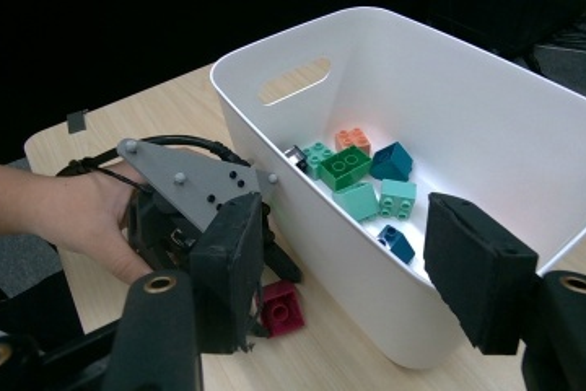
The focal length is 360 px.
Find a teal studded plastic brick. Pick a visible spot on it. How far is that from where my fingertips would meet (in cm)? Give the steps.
Where the fingertips would meet: pixel (341, 215), depth ~ 11.2 cm
Teal studded plastic brick: pixel (355, 197), depth ~ 32.8 cm
Ahead = object depth - fingertip depth = 32.8 - 11.2 = 21.6 cm
Right of the fingertips ~ 3.0 cm
Down from the fingertips ~ -0.4 cm
Straight-line distance = sqrt(ahead**2 + right**2 + down**2) = sqrt(21.6**2 + 3.0**2 + (-0.4)**2) = 21.8 cm
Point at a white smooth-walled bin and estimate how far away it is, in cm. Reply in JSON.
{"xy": [516, 145], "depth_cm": 27.9}
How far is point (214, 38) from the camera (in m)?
1.056
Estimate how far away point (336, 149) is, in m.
0.406
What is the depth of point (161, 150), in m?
0.182
